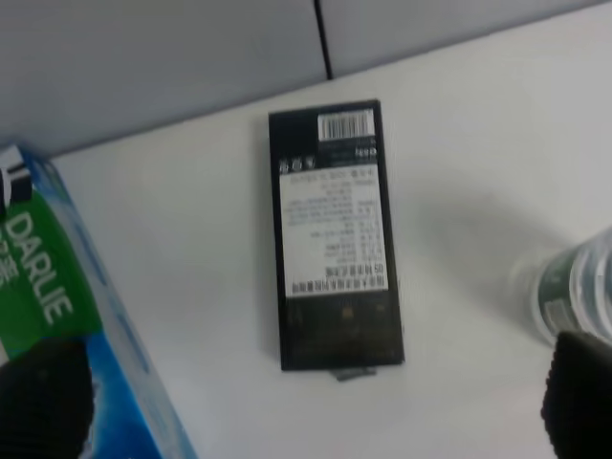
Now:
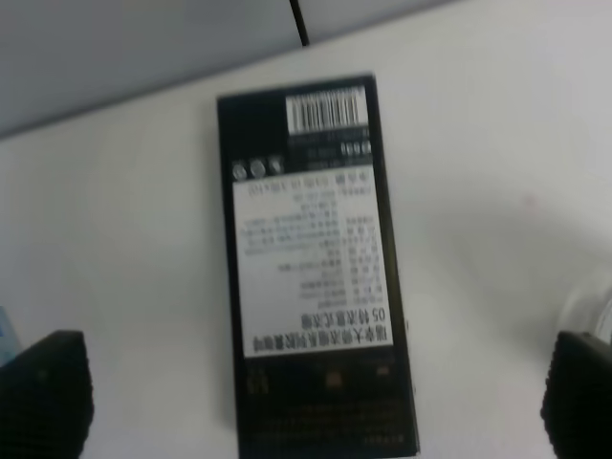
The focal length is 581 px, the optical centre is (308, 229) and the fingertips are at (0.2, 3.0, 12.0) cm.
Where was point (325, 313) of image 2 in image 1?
[342, 266]
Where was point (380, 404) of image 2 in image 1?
[378, 330]
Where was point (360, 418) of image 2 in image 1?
[365, 339]
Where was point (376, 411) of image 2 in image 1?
[375, 335]
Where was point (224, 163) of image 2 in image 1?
[273, 160]
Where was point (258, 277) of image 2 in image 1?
[296, 241]
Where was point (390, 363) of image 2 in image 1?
[386, 302]
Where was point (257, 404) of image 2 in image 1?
[294, 329]
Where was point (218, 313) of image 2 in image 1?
[262, 274]
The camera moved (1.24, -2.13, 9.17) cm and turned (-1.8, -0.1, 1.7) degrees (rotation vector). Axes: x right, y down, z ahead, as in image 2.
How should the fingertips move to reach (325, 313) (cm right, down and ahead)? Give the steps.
In image 1: (342, 266)
Lens distortion: small
Corrected for the turn = (342, 266) rotated by (1.8, 0.1, -1.7) degrees = (344, 247)
Shift in y = 247 - 313 = -66 px
Pixels from centre = 247 - 229 = 18 px
Depth = (focal length · move down - pixels from centre · move ahead) / shift = (581 · (-2.13) - 18 · 9.17) / (-66) = (-1237.53 - 165.06) / (-66) = -1402.59 / (-66) = 21.3 cm
Right of the camera = (x - centre x) · depth / focal length = (325 - 308) · 21.3 / 581 = 0.6 cm
Down from the camera = (y - centre y) · depth / focal length = (313 - 229) · 21.3 / 581 = 3.1 cm
Offset = (right, down, depth) - fingertips = (0.6, 3.1, 21.3) - (0.2, 3.0, 12.0) = (0.4, 0.1, 9.3) cm
Between the fingers? no
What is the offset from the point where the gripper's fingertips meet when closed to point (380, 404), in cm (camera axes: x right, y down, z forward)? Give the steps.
In image 1: (378, 330)
Lens distortion: small
Corrected for the turn = (378, 330) rotated by (1.8, 0.1, -1.7) degrees = (381, 309)
Shift in y = 309 - 404 = -95 px
Pixels from centre = 309 - 229 = 80 px
Depth = (focal length · move down - pixels from centre · move ahead) / shift = (581 · (-2.13) - 80 · 9.17) / (-95) = (-1237.53 - 733.6) / (-95) = -1971.13 / (-95) = 20.7 cm
Right of the camera = (x - centre x) · depth / focal length = (380 - 308) · 20.7 / 581 = 2.6 cm
Down from the camera = (y - centre y) · depth / focal length = (404 - 229) · 20.7 / 581 = 6.2 cm
Offset = (right, down, depth) - fingertips = (2.6, 6.2, 20.7) - (0.2, 3.0, 12.0) = (2.4, 3.2, 8.7) cm
Between the fingers? no
